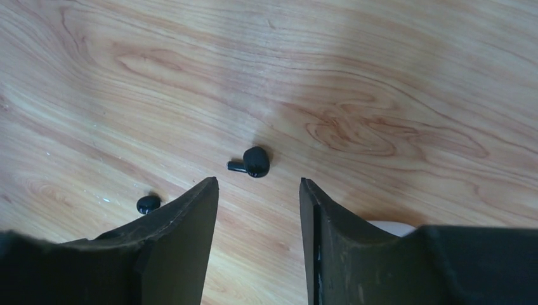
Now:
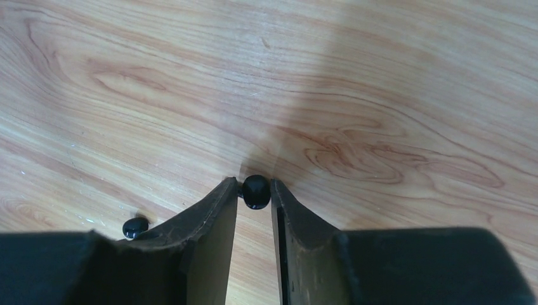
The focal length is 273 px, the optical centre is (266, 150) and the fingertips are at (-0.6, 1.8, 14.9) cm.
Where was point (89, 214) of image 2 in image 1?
[105, 193]
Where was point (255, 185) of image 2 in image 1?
[255, 158]
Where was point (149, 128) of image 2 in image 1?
[165, 106]
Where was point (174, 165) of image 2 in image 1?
[186, 142]
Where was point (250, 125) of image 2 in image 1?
[257, 102]
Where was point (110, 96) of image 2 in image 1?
[130, 77]
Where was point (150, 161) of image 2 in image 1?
[164, 139]
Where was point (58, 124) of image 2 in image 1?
[83, 105]
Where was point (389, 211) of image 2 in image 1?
[384, 183]
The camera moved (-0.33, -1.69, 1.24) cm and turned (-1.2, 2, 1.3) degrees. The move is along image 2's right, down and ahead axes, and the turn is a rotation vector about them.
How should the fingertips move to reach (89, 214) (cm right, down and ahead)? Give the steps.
Same point in image 1: (105, 193)
Lens distortion: small
Corrected for the turn = (105, 193) rotated by (1.2, -2, -1.3) degrees = (93, 192)
Shift in y = 192 − 214 = -22 px
Pixels from centre = 192 − 150 = 42 px
Depth = (focal length × move down − pixels from centre × move ahead) / shift = (273 × (-1.69) − 42 × 1.24) / (-22) = (-461.37 − 52.08) / (-22) = -513.45 / (-22) = 23.3 cm
Right of the camera ≈ -15.3 cm
Down from the camera ≈ 5.5 cm
From the fingertips = (right, down, depth) − fingertips = (-15.3, 5.5, 23.3) − (-0.6, 1.8, 14.9) = (-14.7, 3.7, 8.4) cm
Between the fingers? no
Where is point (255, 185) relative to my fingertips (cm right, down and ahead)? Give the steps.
Same point in image 1: (255, 158)
Lens distortion: small
Corrected for the turn = (255, 158) rotated by (1.2, -2, -1.3) degrees = (246, 153)
Shift in y = 153 − 185 = -32 px
Pixels from centre = 153 − 150 = 3 px
Depth = (focal length × move down − pixels from centre × move ahead) / shift = (273 × (-1.69) − 3 × 1.24) / (-32) = (-461.37 − 3.72) / (-32) = -465.09 / (-32) = 14.5 cm
Right of the camera = (x − centre x) × depth / focal length = (255 − 266) × 14.5 / 273 = -0.6 cm
Down from the camera = (y − centre y) × depth / focal length = (185 − 150) × 14.5 / 273 = 1.9 cm
From the fingertips = (right, down, depth) − fingertips = (-0.6, 1.9, 14.5) − (-0.6, 1.8, 14.9) = (0.0, 0.1, -0.4) cm
Between the fingers? yes
